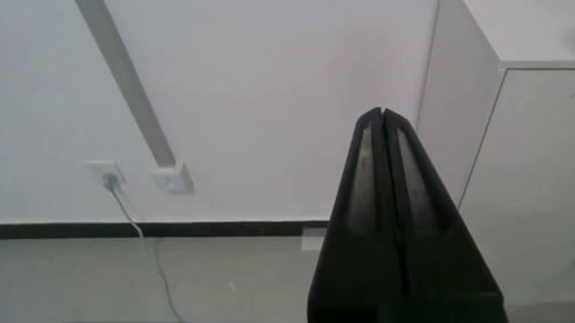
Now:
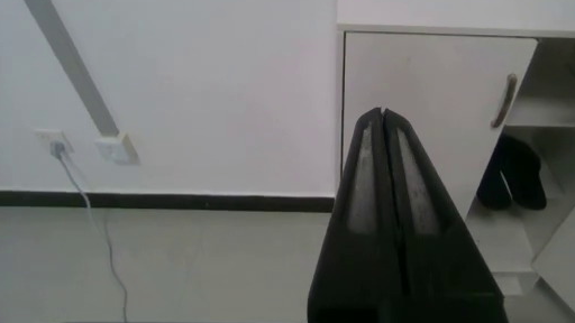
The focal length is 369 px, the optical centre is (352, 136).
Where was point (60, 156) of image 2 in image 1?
[112, 188]
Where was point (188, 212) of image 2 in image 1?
[243, 239]
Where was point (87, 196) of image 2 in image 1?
[138, 227]
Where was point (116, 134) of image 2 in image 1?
[173, 164]
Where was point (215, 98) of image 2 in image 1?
[284, 124]
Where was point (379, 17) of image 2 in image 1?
[547, 50]
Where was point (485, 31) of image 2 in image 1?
out of view
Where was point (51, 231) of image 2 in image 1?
[102, 265]
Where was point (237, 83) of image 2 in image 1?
[311, 108]
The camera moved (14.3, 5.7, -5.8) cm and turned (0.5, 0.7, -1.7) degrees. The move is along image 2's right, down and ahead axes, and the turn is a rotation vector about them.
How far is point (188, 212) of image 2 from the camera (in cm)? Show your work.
In image 1: (243, 239)
Lens distortion: small
Without the rotation = (243, 239) rotated by (-0.5, -0.7, 1.7) degrees = (235, 240)
Shift in x = 235 - 188 = 47 px
Pixels from centre = 235 - 352 = -117 px
Depth = (focal length * move right - pixels from centre * move ahead) / shift = (369 * 14.3 - (-117) * (-5.8)) / 47 = (5276.7 - 678.6) / 47 = 4598.1 / 47 = 97.8 cm
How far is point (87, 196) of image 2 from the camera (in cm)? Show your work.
In image 1: (138, 227)
Lens distortion: small
Without the rotation = (138, 227) rotated by (-0.5, -0.7, 1.7) degrees = (129, 225)
Shift in x = 129 - 87 = 42 px
Pixels from centre = 129 - 352 = -223 px
Depth = (focal length * move right - pixels from centre * move ahead) / shift = (369 * 14.3 - (-223) * (-5.8)) / 42 = (5276.7 - 1293.4) / 42 = 3983.3 / 42 = 94.8 cm
